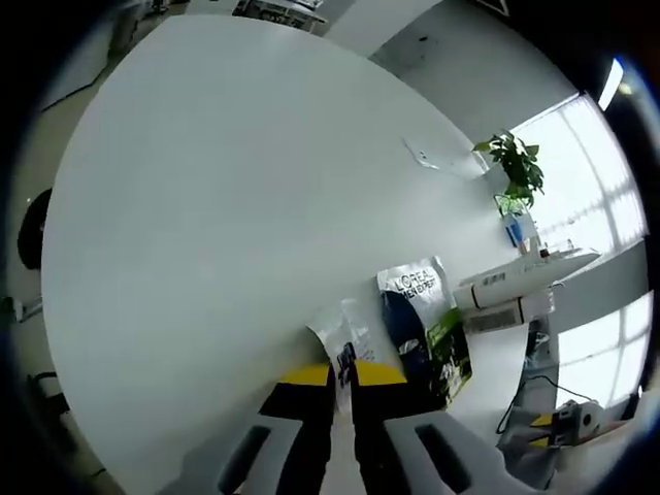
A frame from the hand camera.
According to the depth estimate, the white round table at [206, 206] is 4.3 in from the camera.
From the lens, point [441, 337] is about 7.1 in away.
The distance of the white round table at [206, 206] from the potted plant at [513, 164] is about 45.3 in.
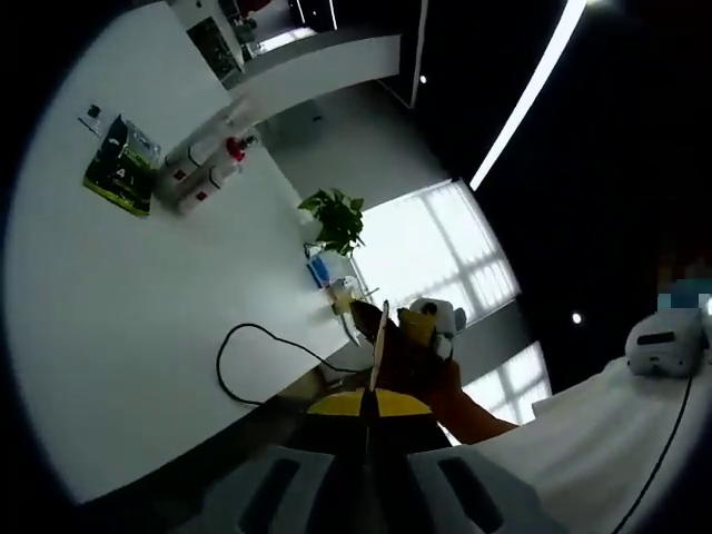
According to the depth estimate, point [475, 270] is 102.6 in from the camera.
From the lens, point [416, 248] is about 104.2 in away.
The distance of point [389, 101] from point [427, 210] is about 75.7 in.
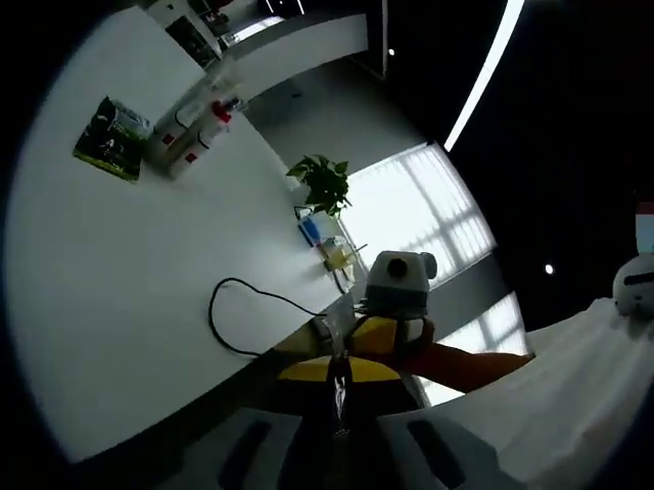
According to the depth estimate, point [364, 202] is 101.4 in from the camera.
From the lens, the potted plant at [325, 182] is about 44.7 in away.
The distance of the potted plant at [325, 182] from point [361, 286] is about 62.5 in.
